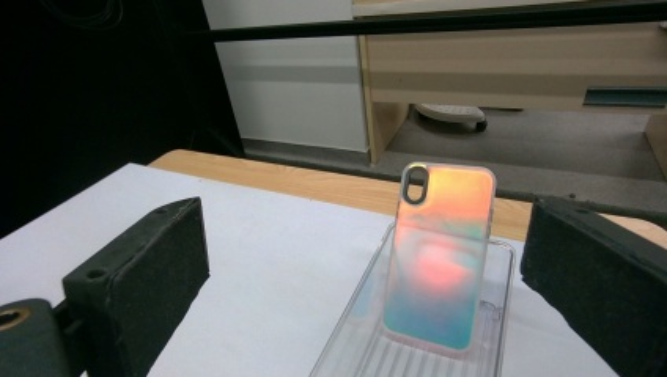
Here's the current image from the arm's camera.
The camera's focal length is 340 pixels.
Could you estimate how far the point at (79, 156) is from the camera?
a. 1.23 m
b. 0.68 m
a. 1.23 m
depth from camera for the point at (596, 161)
a. 2.30 m
b. 1.47 m
b. 1.47 m
The point at (434, 107) — depth?
a. 3.15 m
b. 1.08 m
c. 1.84 m
c. 1.84 m
Depth to the point at (444, 69), please.
a. 1.29 m
b. 1.87 m
a. 1.29 m
How far from the camera would you say the point at (367, 231) is?
a. 0.40 m
b. 0.67 m
a. 0.40 m
What is the distance between the camera and the point at (236, 99)?
a. 0.86 m
b. 0.40 m
c. 0.19 m
d. 1.83 m
d. 1.83 m
please estimate depth for the point at (453, 267)
a. 0.27 m
b. 0.14 m
a. 0.27 m
